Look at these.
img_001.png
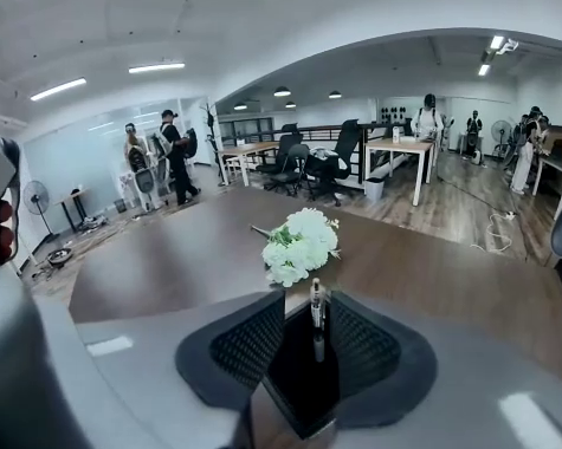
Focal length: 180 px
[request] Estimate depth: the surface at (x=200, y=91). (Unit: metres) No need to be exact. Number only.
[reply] 4.2
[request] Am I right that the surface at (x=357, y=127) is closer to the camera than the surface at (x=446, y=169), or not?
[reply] Yes
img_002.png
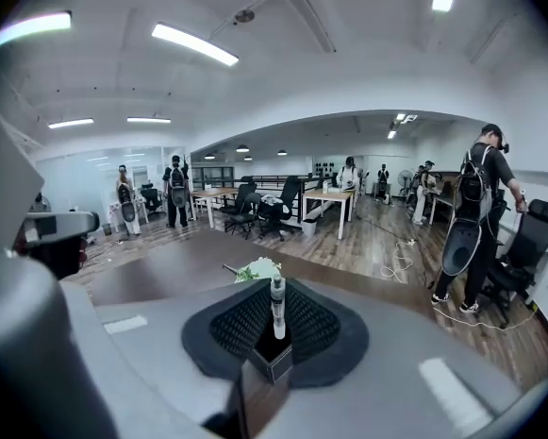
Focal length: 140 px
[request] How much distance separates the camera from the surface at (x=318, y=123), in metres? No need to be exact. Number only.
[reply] 4.4
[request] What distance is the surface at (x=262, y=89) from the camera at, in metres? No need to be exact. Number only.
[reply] 2.4
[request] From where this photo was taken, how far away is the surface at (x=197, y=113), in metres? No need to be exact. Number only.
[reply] 3.9
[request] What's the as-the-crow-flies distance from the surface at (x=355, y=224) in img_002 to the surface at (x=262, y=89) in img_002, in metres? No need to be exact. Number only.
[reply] 3.6
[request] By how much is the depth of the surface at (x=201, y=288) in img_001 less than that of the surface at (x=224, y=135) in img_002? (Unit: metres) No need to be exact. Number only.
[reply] 3.1
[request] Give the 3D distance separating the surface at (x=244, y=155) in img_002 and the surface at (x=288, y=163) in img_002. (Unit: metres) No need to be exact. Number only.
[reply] 1.6
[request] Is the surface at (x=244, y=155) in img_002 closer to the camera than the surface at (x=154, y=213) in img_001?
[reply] No
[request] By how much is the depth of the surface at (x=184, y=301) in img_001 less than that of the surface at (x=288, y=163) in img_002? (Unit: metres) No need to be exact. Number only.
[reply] 4.5
